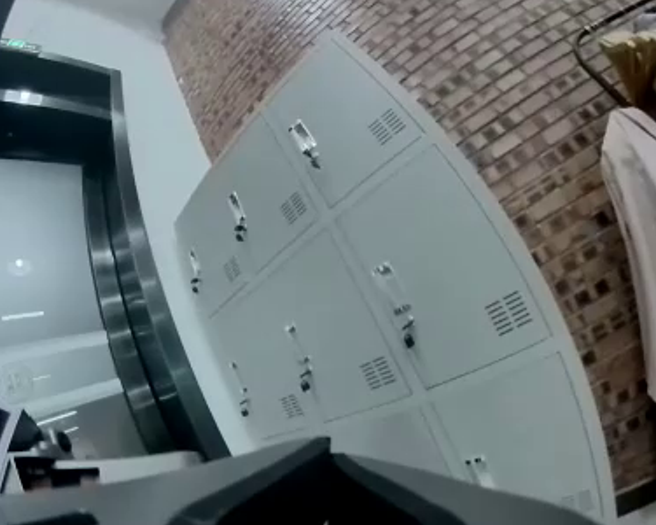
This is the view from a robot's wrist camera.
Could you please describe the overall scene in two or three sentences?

A bank of light grey metal lockers with vent slots and metallic handles stands against a wall with a brown and beige brick pattern. To the left are a white wall and a dark, shiny frame around a pale, reflective surface. The view is tilted and distorted, and a dark object fills part of the bottom edge.

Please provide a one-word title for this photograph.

Lockers

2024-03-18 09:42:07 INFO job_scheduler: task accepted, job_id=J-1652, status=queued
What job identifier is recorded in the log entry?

J-1652

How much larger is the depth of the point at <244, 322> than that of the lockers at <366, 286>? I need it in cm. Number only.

20.3

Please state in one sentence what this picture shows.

The picture shows a tilted view of a bank of pale grey metal lockers standing against a brick-patterned wall, with a dark-framed doorway to the left.

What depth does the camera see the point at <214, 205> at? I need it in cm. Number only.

85.3

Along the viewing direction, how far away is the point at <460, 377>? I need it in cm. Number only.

44.0

